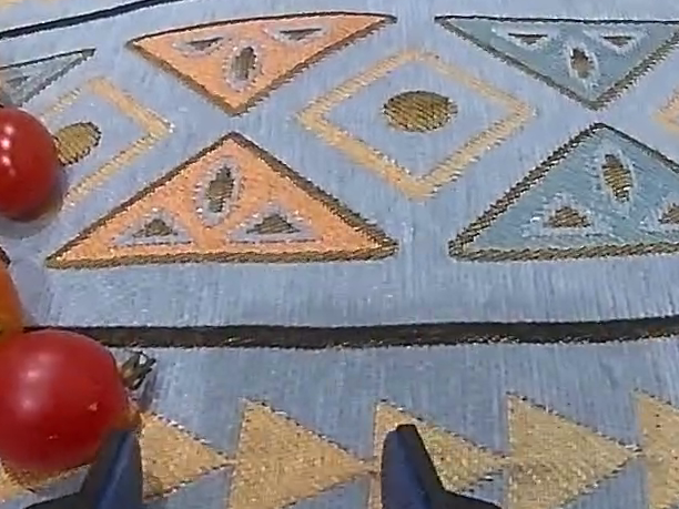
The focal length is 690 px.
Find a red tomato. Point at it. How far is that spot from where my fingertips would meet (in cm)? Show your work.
Where the fingertips would meet: at (262, 466), depth ≈ 12.9 cm
Red tomato: at (48, 393), depth ≈ 12.3 cm
Ahead = object depth - fingertip depth = 12.3 - 12.9 = -0.6 cm
Right of the fingertips ≈ -4.0 cm
Down from the fingertips ≈ -1.5 cm
Total distance = √(ahead² + right² + down²) = √((-0.6)² + (-4.0)² + (-1.5)²) = 4.3 cm
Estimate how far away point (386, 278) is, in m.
0.150
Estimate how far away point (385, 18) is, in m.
0.200
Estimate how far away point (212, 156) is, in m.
0.181
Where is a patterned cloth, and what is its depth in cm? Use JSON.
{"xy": [443, 146], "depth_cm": 16.7}
